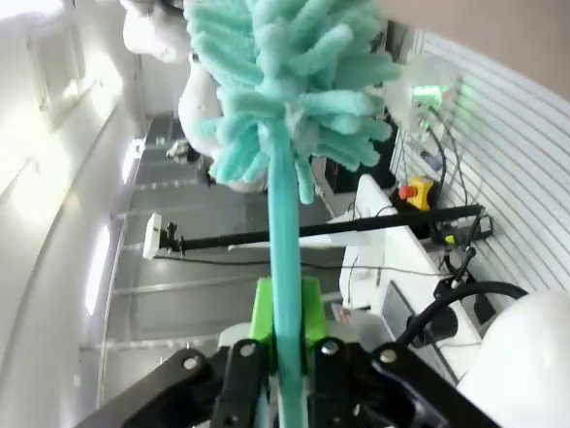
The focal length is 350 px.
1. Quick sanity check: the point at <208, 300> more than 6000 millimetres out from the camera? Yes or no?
No
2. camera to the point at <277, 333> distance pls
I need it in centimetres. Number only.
11
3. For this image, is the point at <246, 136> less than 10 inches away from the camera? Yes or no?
Yes
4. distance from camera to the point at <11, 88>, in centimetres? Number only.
175
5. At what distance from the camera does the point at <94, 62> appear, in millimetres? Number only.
3450
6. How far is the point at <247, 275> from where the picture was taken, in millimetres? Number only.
3422
